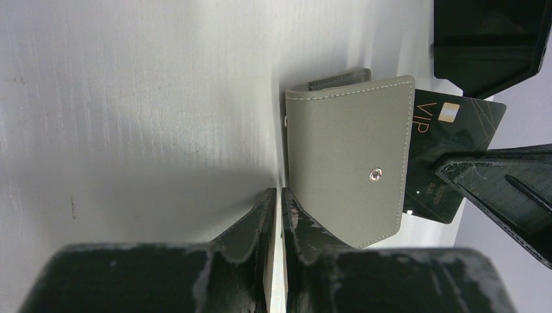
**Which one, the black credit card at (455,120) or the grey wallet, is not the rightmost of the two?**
The grey wallet

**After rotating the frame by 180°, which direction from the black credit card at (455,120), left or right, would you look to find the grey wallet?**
Right

